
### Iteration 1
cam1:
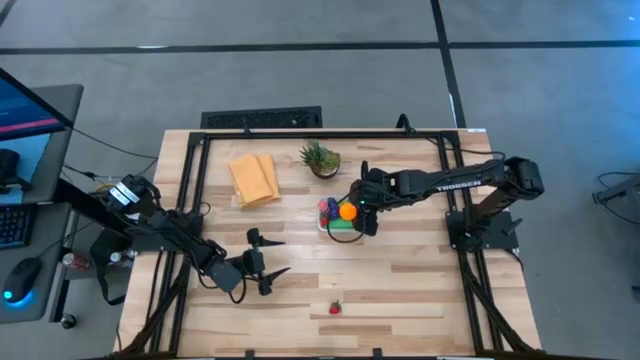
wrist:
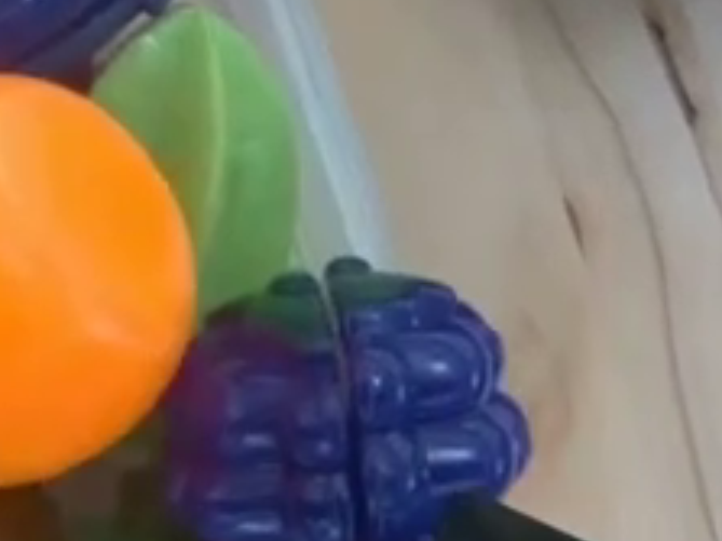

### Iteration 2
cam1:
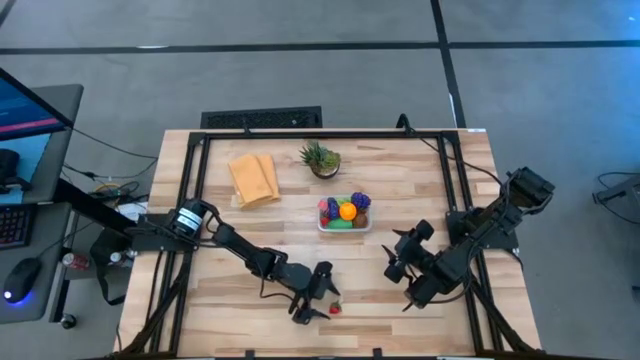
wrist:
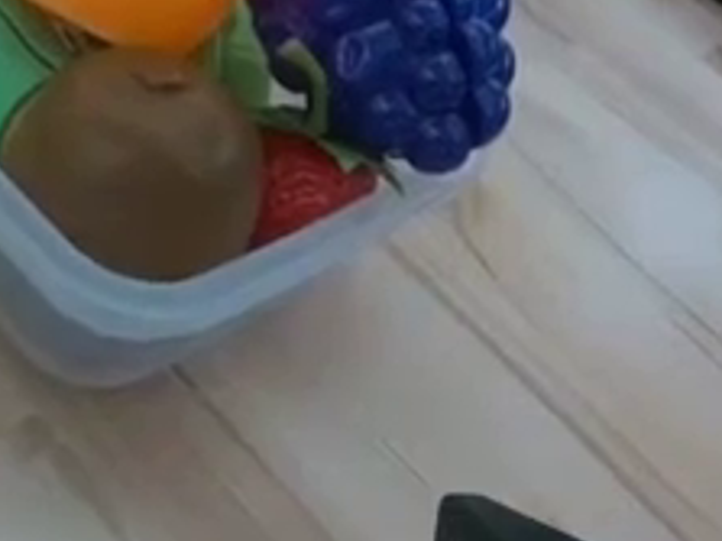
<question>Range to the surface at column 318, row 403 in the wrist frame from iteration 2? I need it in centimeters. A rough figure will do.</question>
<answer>The surface at column 318, row 403 in the wrist frame from iteration 2 lies at roughly 25 centimetres from the camera.</answer>
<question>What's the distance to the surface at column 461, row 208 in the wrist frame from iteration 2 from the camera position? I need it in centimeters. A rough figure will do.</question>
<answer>From where the picture was taken, the surface at column 461, row 208 in the wrist frame from iteration 2 is about 32 centimetres away.</answer>
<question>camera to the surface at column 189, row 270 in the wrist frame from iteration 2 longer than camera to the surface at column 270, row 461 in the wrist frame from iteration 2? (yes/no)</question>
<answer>No</answer>
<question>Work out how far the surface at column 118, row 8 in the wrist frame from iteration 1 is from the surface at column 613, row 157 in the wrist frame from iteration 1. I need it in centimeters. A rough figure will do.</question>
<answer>As the crow flies, the surface at column 118, row 8 in the wrist frame from iteration 1 to the surface at column 613, row 157 in the wrist frame from iteration 1 is 14 centimetres.</answer>
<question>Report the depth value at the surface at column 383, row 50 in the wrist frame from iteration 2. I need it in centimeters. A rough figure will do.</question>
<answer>Seen from the camera, the surface at column 383, row 50 in the wrist frame from iteration 2 lies at a depth of 21 centimetres.</answer>
